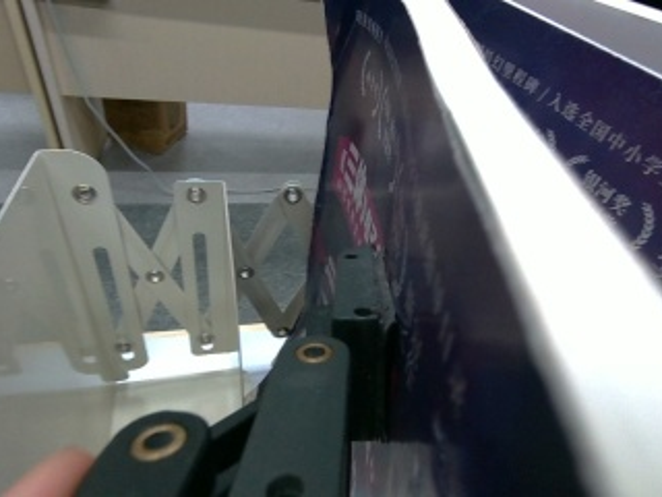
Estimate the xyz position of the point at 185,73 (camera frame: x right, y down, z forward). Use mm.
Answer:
(-422, -510, 1334)

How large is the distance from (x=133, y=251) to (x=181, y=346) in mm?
111

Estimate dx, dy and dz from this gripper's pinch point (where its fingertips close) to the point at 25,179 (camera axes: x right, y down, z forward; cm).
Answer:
(-13.5, -3.5, 6.9)

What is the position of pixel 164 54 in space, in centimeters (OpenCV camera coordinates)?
(-46.5, -54.4, 128.9)

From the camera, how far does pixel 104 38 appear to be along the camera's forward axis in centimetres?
123.4

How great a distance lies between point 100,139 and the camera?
164.4cm

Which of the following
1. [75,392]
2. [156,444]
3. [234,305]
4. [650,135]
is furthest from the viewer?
[234,305]

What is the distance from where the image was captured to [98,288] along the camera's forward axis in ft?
0.813

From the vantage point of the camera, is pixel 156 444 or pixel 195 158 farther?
pixel 195 158

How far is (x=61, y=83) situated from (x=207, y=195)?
1.347 meters

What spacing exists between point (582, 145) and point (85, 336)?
264 millimetres

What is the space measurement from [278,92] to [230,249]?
1.285 meters

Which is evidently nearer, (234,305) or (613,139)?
(613,139)

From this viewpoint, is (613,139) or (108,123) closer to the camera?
(613,139)

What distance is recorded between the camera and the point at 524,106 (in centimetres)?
10.6

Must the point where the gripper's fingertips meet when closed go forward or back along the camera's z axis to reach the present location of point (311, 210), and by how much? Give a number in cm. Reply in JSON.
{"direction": "forward", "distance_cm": 12.5}

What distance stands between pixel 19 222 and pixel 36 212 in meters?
0.018

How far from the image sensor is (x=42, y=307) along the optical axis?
196 mm

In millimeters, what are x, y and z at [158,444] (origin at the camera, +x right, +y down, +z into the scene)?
(-23, 27, 62)

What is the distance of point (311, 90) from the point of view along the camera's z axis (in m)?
1.439

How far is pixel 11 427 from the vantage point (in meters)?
0.161

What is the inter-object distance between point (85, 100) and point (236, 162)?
558mm

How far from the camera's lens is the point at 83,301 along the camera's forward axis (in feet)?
0.817

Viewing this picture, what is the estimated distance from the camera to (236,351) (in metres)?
0.305

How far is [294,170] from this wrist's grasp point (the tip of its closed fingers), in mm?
1738

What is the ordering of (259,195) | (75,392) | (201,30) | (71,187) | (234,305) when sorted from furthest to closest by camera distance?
(259,195)
(201,30)
(234,305)
(75,392)
(71,187)

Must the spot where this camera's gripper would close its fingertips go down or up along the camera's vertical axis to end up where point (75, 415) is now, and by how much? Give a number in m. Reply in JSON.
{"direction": "down", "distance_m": 0.075}
